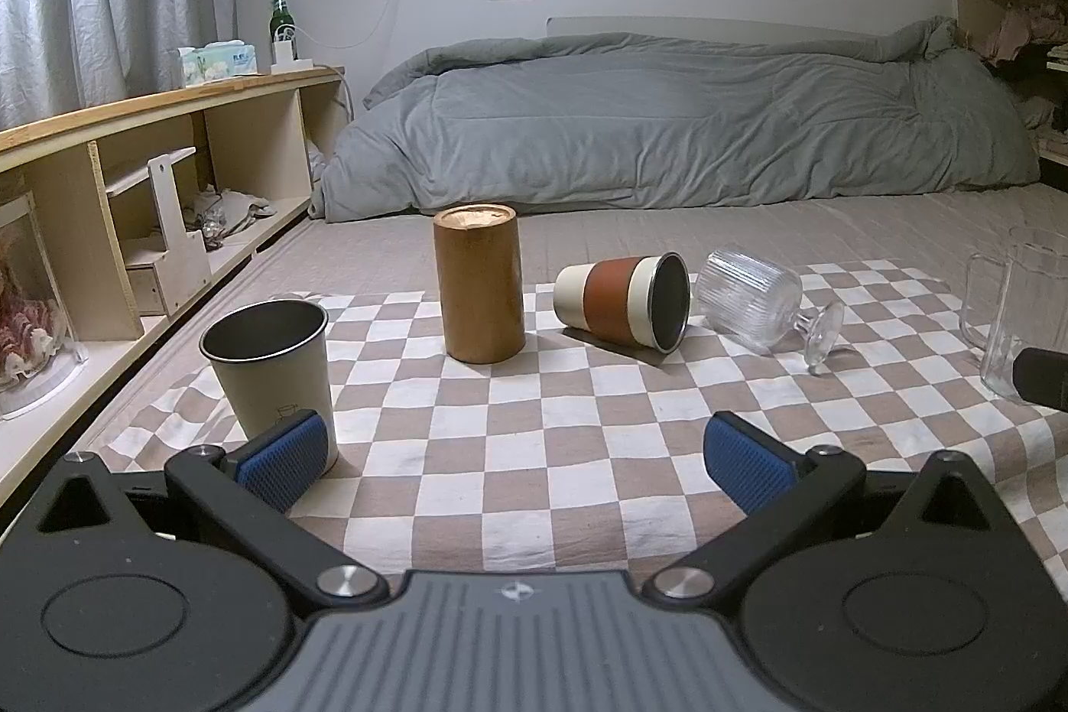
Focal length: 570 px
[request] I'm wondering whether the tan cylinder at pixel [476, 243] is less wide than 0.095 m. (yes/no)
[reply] Yes.
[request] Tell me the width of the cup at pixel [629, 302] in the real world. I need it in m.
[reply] Approx. 0.071 m.
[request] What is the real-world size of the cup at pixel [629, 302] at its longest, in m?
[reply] Approx. 0.120 m.
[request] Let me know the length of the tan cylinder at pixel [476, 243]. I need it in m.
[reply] Approx. 0.132 m.
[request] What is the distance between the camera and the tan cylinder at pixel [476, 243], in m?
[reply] Approx. 0.441 m.
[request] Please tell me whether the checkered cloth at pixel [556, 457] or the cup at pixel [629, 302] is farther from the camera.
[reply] The cup.
